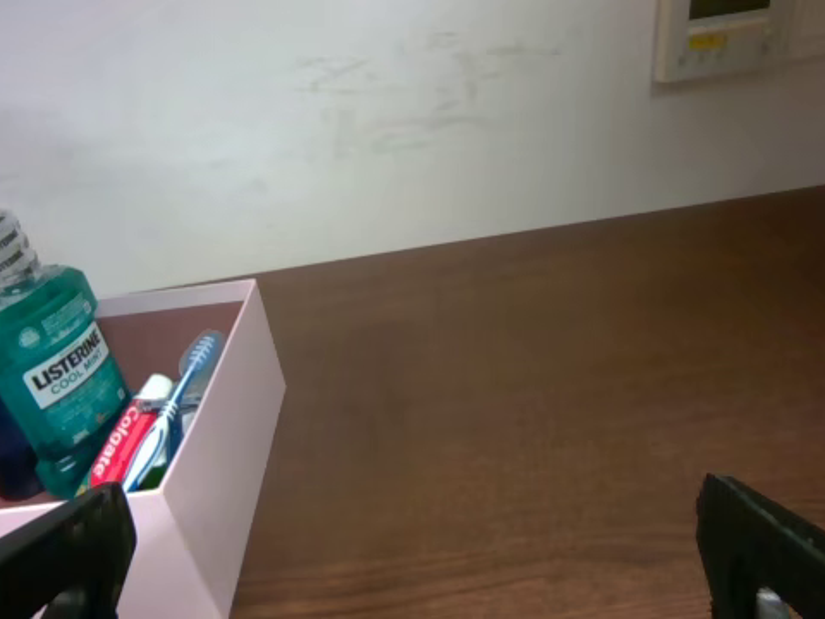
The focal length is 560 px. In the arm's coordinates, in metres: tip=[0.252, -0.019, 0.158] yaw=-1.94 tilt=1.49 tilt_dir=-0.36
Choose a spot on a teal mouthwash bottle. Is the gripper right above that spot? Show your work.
Teal mouthwash bottle: pixel (28, 336)
Going straight down, the gripper lands: below the picture
Gap right in the picture ≈ -0.210 m
Gap up in the picture ≈ 0.188 m
Picture right, in the arm's axes = (cos(yaw), sin(yaw)) = (cos(-1.94), sin(-1.94)) = (-0.361, -0.933)
Picture up, in the arm's axes = (-sin(yaw), cos(yaw)) = (0.933, -0.361)
Move = gap right * picture right + gap up * picture up = -0.210 * (-0.361, -0.933) + 0.188 * (0.933, -0.361) = (0.251, 0.128) m
New position = tip + move = (0.252, -0.019) + (0.251, 0.128) = (0.503, 0.109) m
Length of the move = sqrt(0.251^2 + 0.128^2) = 0.282 m
Lined up (within 0.02 m)? 0.282 >= 0.02, so no
